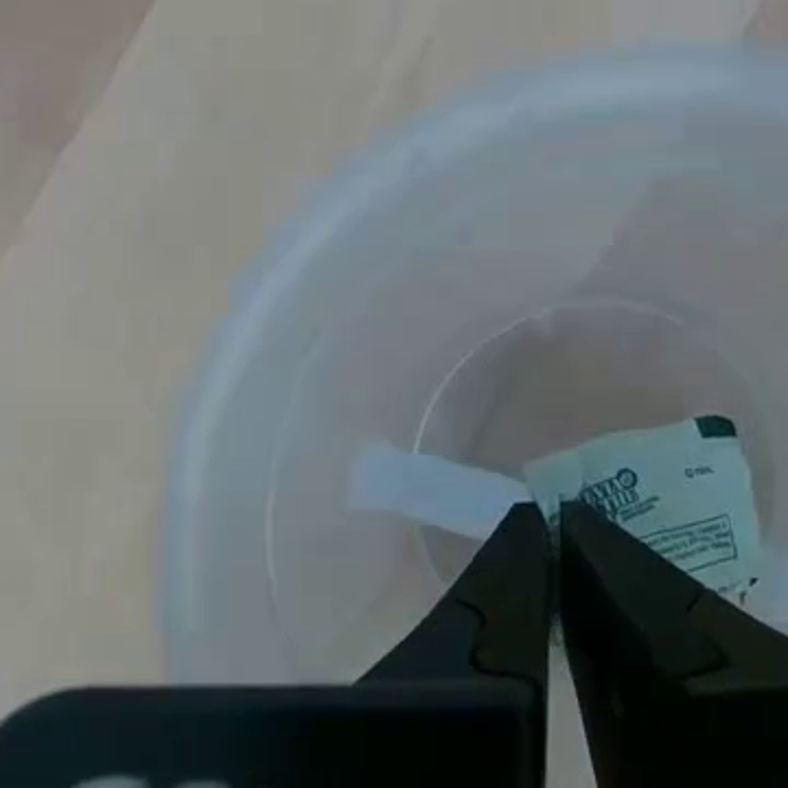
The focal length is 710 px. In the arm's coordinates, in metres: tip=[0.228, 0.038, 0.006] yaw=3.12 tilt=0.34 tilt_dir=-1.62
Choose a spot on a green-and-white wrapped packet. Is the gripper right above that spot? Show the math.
Green-and-white wrapped packet: pixel (662, 502)
Going straight down, the gripper lands at: (535, 508)
Offset right in the picture: about 0.019 m
Offset up in the picture: about 0.002 m
Picture right, in the arm's axes = (cos(yaw), sin(yaw)) = (cos(3.12), sin(3.12)) = (-1.000, 0.022)
Picture up, in the arm's axes = (-sin(yaw), cos(yaw)) = (-0.022, -1.000)
Move = offset right * picture right + offset up * picture up = 0.019 * (-1.000, 0.022) + 0.002 * (-0.022, -1.000) = (-0.019, -0.002) m
Goal = tip + move = (0.228, 0.038) + (-0.019, -0.002) = (0.209, 0.036) m
Length of the move = sqrt((-0.019)^2 + (-0.002)^2) = 0.019 m
Lined up (within 0.02 m)? 0.019 < 0.02, so yes
